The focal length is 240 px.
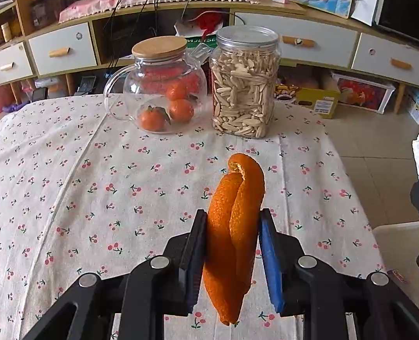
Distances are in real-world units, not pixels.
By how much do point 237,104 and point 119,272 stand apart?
0.863ft

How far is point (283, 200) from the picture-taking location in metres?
0.281

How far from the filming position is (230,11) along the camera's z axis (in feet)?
2.253

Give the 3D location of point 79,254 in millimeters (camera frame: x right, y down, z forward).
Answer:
(-154, 100, 241)

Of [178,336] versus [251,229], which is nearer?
[251,229]

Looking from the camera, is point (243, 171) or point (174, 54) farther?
point (174, 54)

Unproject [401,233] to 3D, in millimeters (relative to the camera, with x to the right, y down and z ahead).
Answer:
(317, 113, 298)

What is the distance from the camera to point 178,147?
345mm

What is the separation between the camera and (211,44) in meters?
0.769

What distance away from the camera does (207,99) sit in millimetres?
420

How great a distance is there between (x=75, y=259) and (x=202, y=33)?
2.730 ft

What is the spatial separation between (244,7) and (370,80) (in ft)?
2.105

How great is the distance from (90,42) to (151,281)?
0.999m

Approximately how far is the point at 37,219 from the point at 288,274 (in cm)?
32.8

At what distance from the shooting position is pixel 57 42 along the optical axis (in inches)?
29.95

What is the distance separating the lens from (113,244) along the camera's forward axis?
251 millimetres

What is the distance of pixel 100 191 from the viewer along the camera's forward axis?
0.301 m

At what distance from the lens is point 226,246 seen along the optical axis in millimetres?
102

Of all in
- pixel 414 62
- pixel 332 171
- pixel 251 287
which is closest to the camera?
pixel 251 287

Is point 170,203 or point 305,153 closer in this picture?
point 170,203

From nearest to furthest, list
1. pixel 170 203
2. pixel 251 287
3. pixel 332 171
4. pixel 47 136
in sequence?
pixel 251 287, pixel 170 203, pixel 332 171, pixel 47 136

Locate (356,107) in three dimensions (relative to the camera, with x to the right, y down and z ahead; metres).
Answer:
(0.684, -0.292, 0.947)

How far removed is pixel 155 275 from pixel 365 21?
3.295ft
